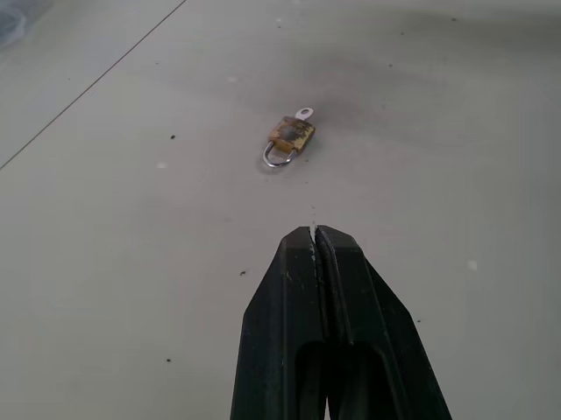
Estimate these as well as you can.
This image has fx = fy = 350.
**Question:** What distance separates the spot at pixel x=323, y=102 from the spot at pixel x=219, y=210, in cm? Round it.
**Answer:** 11 cm

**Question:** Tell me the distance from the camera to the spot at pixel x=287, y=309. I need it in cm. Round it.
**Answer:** 6 cm

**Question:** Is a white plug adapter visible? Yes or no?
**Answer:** no

